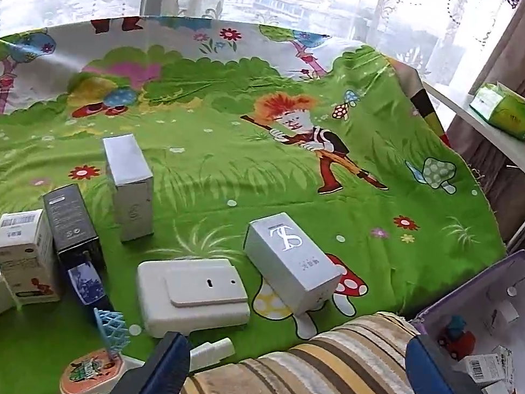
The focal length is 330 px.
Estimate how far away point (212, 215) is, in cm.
33.9
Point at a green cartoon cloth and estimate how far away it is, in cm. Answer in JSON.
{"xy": [220, 152], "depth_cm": 42.4}
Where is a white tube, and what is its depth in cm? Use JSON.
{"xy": [212, 349], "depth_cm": 22.5}
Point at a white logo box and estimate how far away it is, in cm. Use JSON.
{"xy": [290, 269], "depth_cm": 26.6}
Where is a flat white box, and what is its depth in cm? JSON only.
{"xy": [193, 296], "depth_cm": 24.0}
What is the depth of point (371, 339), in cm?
22.6
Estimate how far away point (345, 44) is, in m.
0.601
